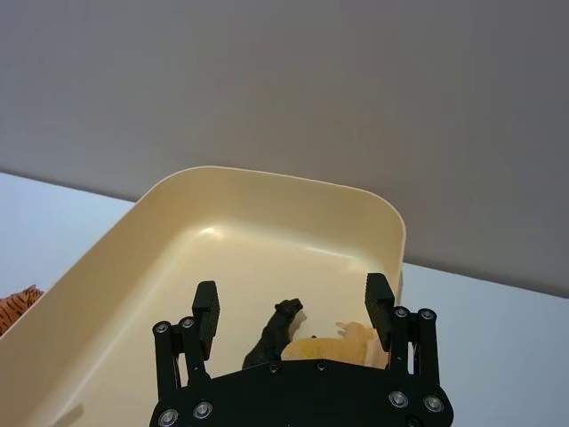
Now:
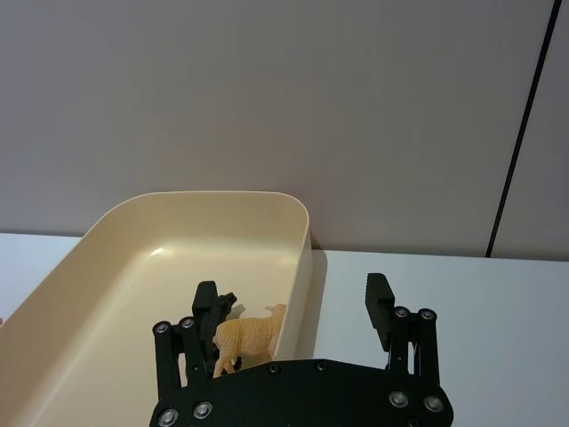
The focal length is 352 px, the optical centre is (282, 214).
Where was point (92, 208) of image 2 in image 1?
[140, 169]
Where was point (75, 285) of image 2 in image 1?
[118, 259]
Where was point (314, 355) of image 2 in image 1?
hidden
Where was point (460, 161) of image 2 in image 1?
out of view
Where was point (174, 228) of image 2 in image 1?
[232, 208]
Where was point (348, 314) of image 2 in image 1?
hidden
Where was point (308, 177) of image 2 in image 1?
[416, 180]
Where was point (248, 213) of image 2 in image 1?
[326, 207]
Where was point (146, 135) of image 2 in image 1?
[226, 98]
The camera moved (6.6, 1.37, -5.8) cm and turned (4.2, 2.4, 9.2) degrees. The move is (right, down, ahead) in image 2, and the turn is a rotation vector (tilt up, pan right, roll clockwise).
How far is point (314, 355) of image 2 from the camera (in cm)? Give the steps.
Same point in image 1: hidden, so can't triangulate
Depth ≈ 31.6 cm
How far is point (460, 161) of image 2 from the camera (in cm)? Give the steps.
Same point in image 1: out of view, so can't triangulate
Depth ≈ 29.3 cm
